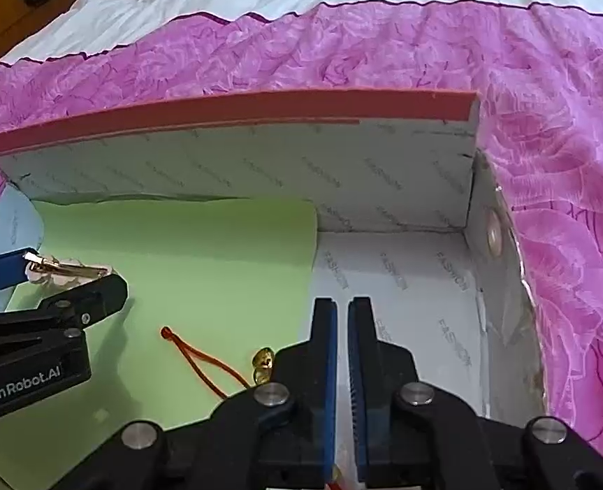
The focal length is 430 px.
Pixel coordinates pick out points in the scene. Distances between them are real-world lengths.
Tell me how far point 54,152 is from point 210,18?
0.296 m

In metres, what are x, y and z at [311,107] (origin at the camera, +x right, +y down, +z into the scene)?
(0.003, -0.047, 0.143)

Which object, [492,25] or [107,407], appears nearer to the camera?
[107,407]

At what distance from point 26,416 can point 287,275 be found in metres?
0.161

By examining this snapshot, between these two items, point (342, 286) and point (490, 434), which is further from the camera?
point (342, 286)

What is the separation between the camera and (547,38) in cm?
28.8

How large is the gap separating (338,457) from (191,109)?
14.3 cm

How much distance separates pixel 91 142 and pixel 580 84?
0.311 meters

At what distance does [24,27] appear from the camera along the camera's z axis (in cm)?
161.7

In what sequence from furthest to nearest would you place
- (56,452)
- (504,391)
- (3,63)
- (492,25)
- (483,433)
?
(3,63) > (492,25) > (56,452) > (504,391) > (483,433)

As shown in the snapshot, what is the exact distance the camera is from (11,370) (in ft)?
0.365

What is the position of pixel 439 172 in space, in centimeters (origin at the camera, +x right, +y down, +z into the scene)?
(5.3, -2.7, 15.7)

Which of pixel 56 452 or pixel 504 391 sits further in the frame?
pixel 56 452

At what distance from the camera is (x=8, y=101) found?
0.441m

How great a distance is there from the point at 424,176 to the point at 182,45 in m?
0.329

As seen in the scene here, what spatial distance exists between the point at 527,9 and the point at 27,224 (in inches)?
18.60

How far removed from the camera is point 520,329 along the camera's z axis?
12.0 centimetres

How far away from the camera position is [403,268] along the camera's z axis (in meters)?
0.188

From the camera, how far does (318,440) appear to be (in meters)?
0.072

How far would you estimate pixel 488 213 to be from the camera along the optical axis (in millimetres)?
149

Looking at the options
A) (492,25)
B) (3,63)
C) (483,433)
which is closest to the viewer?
(483,433)

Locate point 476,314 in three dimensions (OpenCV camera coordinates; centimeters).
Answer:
(7.1, 3.0, 16.6)

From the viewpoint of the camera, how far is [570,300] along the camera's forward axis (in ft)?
0.500
